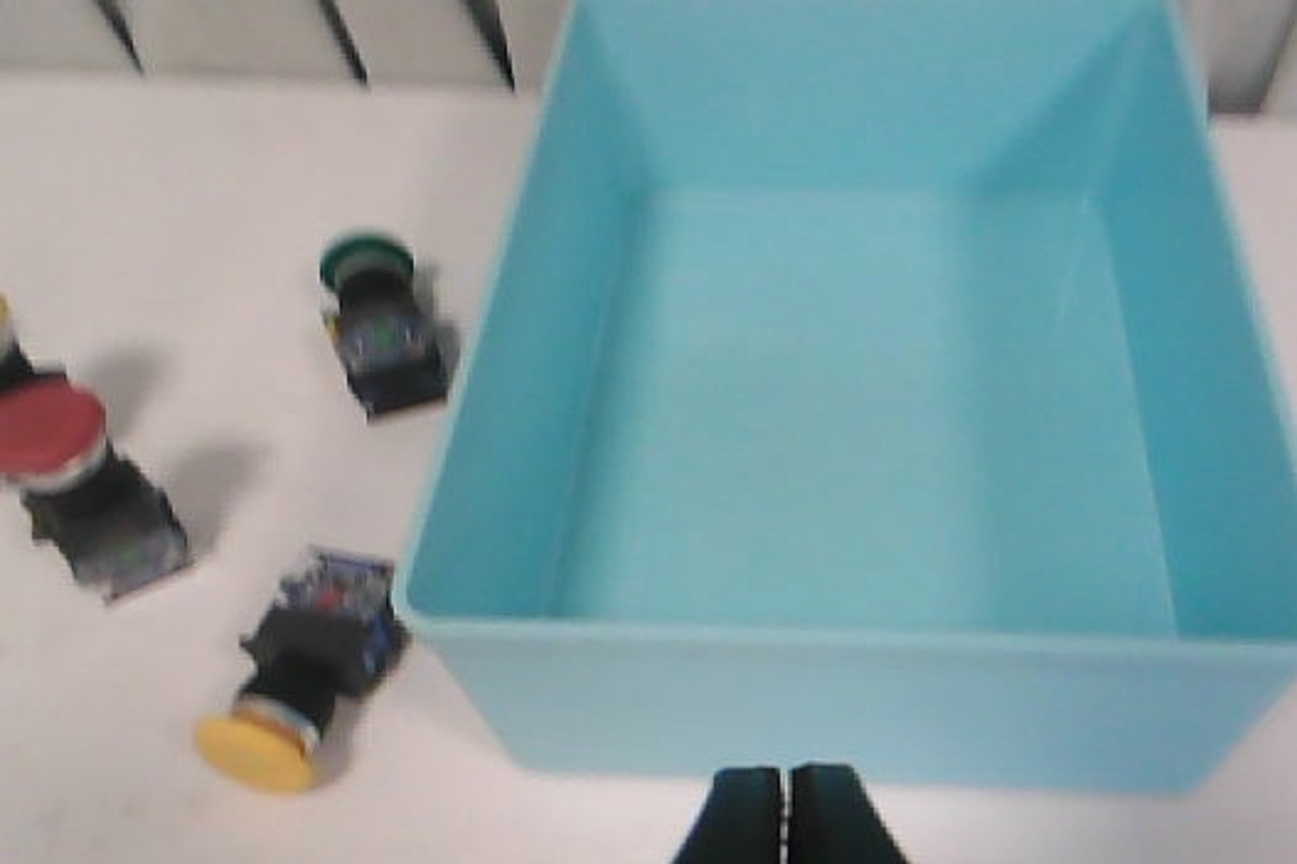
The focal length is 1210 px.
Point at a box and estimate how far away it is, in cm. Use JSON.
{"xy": [872, 449], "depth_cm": 46.4}
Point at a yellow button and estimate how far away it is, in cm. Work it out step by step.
Pixel: (254, 752)
Edges: (197, 728), (314, 780)
Span in the image = sqrt((314 - 197)^2 + (780 - 728)^2) = 128 px
Actual span ≈ 3.7 cm
Distance from the camera = focal length * actual span / span in the image = 1210 * 3.7 / 128 = 35.0 cm
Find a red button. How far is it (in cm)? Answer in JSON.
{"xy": [52, 419], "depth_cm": 38.9}
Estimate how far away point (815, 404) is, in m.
0.478
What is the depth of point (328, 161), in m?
0.581
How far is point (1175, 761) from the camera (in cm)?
35.5
